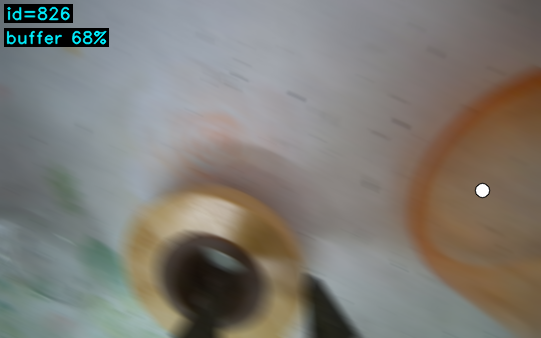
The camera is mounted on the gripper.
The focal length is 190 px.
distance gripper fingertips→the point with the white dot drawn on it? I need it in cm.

11.9cm.

